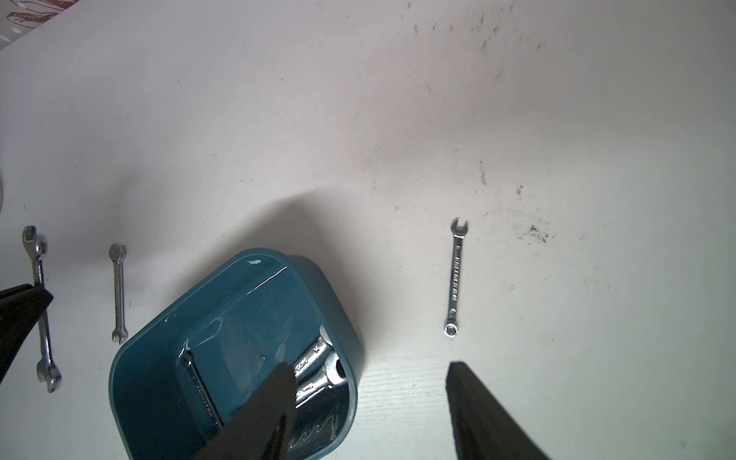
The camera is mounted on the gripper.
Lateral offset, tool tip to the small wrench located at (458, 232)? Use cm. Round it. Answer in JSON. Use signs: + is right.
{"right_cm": 8}
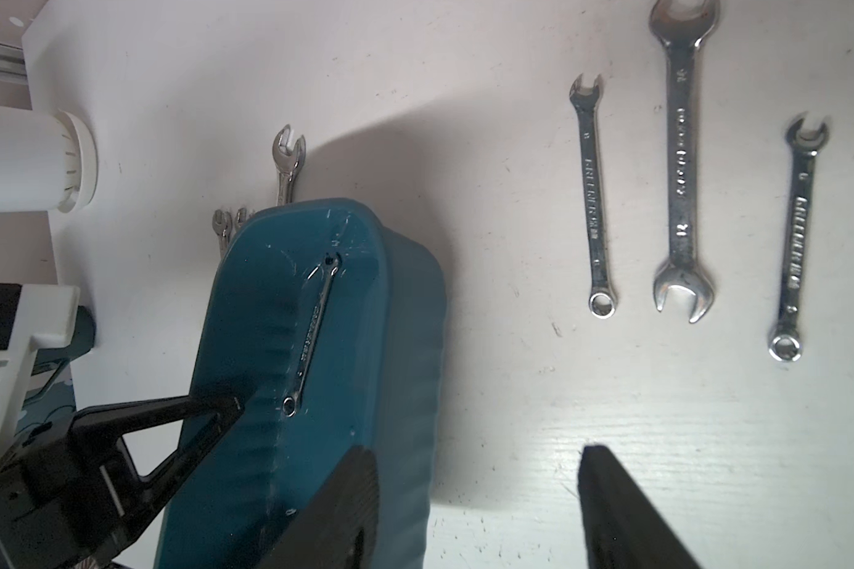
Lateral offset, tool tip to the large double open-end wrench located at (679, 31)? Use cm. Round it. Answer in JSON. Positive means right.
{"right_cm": 10}
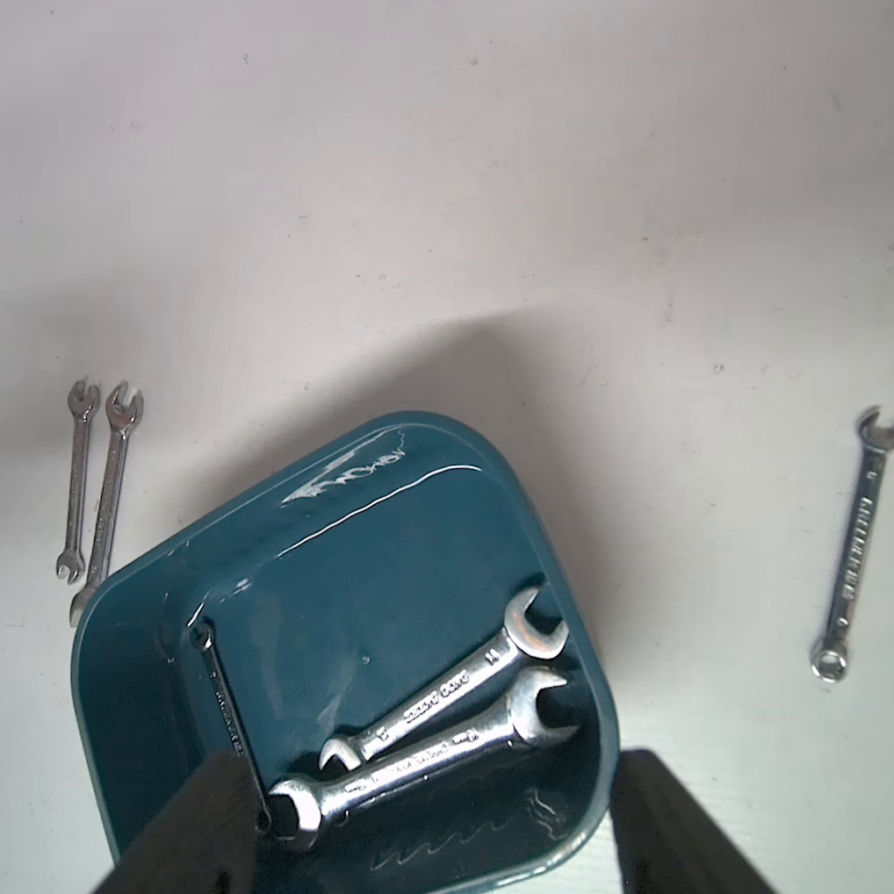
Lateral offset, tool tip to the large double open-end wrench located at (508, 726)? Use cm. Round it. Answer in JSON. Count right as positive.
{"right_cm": 4}
